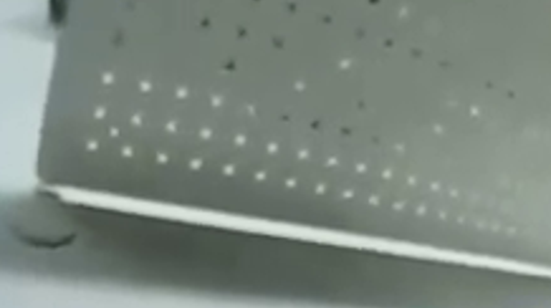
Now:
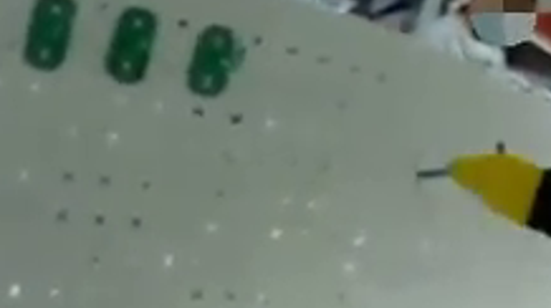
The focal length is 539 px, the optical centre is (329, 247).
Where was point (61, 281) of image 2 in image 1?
[251, 24]
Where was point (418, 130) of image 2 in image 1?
out of view
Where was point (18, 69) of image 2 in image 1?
out of view
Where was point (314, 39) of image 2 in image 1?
out of view
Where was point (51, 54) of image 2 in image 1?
out of view
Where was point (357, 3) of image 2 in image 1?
out of view
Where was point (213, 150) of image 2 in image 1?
out of view
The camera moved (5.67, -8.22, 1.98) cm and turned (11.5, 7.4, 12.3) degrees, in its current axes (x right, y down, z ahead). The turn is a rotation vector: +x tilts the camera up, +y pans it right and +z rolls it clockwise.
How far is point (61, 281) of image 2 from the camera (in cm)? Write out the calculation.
Match in image 1: (251, 24)
Lens distortion: too large to triangulate
Depth by eye ≈ 31.9 cm
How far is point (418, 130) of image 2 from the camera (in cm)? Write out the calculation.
Match in image 1: out of view, so can't triangulate
Depth by eye ≈ 42.4 cm
